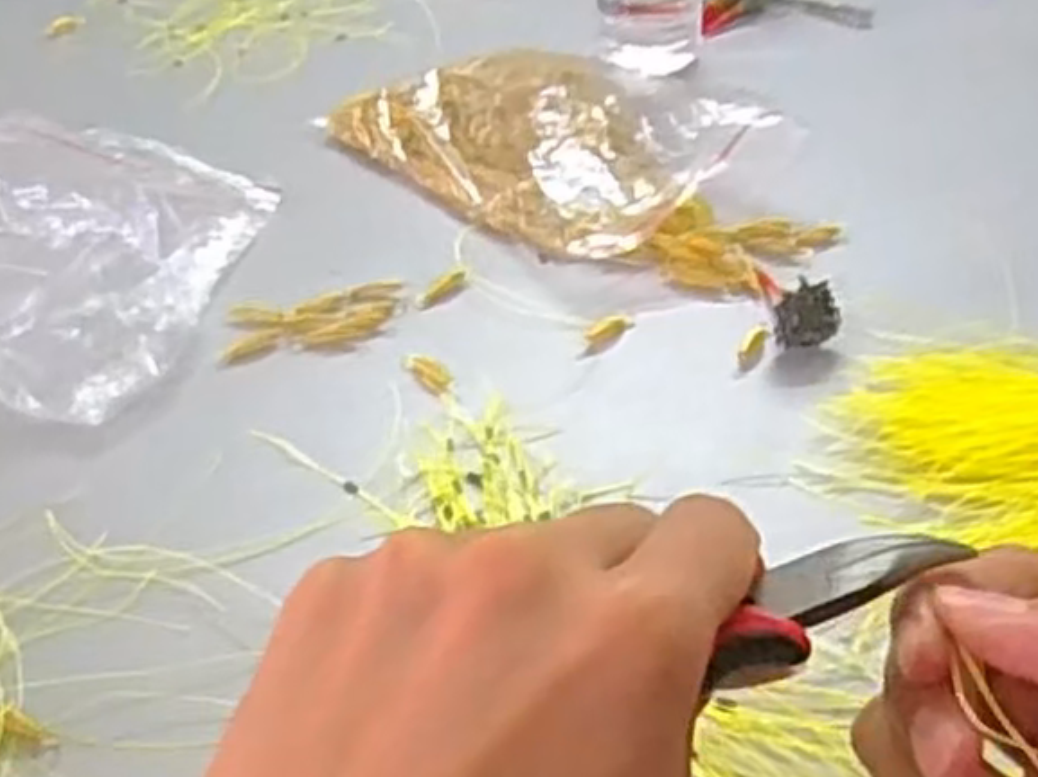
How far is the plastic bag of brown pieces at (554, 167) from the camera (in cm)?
62.2
